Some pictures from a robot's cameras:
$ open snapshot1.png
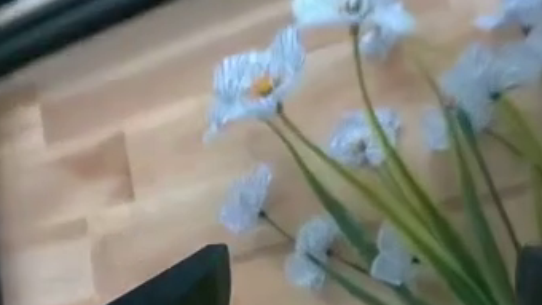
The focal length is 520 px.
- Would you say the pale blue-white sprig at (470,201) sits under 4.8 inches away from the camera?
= No.
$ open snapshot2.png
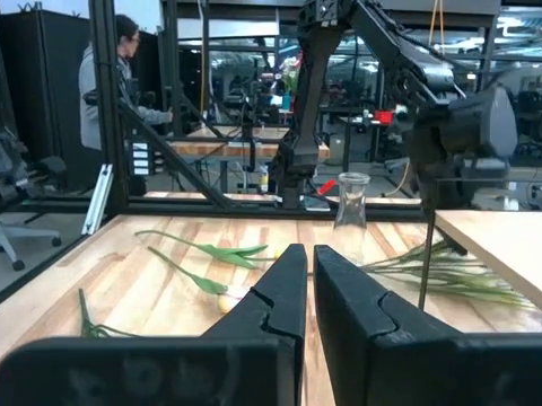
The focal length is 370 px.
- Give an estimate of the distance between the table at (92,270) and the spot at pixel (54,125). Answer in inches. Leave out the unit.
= 129.8
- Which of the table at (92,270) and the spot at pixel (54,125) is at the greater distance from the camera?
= spot at pixel (54,125)
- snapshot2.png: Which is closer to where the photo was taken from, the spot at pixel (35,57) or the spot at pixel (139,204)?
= spot at pixel (139,204)
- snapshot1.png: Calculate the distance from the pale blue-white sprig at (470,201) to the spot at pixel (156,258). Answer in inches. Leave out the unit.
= 6.2
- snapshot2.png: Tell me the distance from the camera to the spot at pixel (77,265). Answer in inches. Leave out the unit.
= 21.8
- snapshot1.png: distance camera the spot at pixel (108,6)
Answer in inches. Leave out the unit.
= 11.3
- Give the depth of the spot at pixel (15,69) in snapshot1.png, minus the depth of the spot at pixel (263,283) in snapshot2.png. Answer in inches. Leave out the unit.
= 9.7
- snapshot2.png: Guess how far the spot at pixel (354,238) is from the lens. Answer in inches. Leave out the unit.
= 21.0
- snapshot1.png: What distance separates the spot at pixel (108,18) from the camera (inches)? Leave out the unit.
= 11.5
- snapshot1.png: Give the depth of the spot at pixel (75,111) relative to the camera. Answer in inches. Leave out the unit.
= 11.9
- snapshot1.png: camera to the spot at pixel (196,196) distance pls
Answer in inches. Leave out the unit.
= 10.3
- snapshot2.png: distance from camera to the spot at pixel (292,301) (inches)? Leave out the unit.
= 2.8
